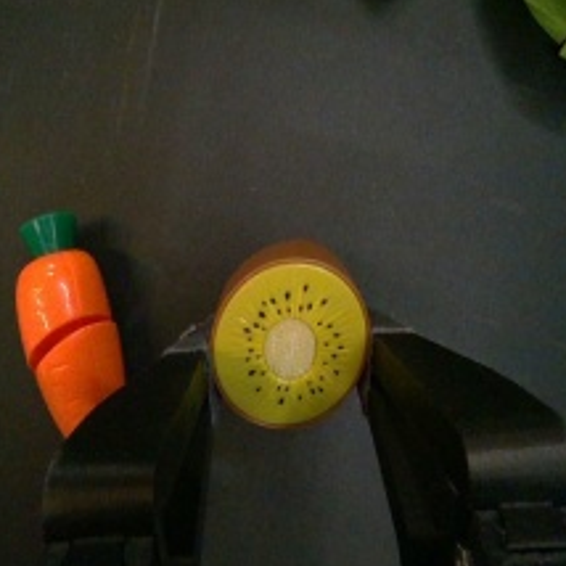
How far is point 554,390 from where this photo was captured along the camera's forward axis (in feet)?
0.606

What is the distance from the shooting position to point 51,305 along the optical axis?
13.9 centimetres

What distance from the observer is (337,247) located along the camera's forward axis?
6.98 inches

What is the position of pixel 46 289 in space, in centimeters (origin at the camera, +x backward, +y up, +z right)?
(-13.9, -0.2, -8.2)

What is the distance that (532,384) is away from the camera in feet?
0.604

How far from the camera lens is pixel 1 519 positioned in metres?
0.174

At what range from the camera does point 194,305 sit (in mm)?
174

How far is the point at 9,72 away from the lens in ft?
0.555

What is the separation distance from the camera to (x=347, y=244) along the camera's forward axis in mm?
178
